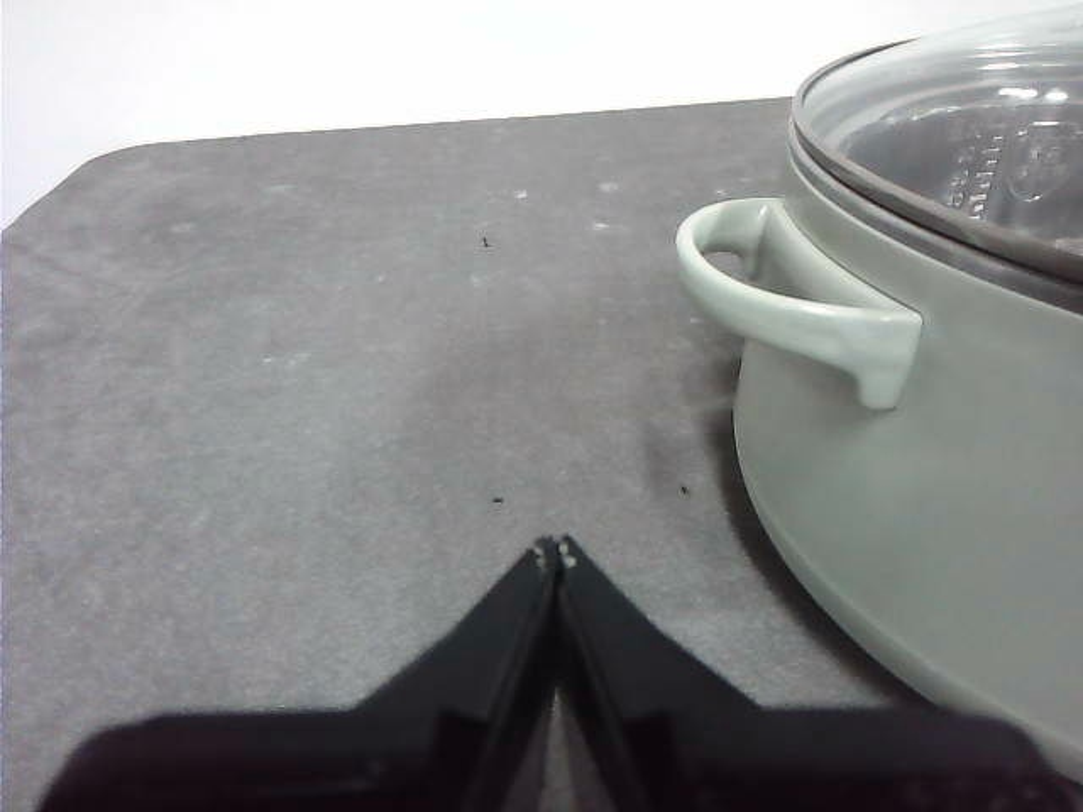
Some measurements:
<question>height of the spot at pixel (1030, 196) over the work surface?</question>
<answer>8.8 cm</answer>
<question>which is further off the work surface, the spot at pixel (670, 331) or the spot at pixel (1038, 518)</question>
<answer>the spot at pixel (1038, 518)</answer>
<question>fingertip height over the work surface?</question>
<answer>10.6 cm</answer>
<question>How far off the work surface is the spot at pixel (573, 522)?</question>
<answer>0.0 cm</answer>
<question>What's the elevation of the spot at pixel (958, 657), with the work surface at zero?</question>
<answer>3.9 cm</answer>
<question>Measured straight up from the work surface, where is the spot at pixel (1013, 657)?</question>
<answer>4.9 cm</answer>
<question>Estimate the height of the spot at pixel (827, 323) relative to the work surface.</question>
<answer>11.8 cm</answer>
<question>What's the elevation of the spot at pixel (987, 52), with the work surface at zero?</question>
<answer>13.8 cm</answer>
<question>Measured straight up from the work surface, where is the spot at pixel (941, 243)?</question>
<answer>13.6 cm</answer>
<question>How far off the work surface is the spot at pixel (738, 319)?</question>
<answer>11.8 cm</answer>
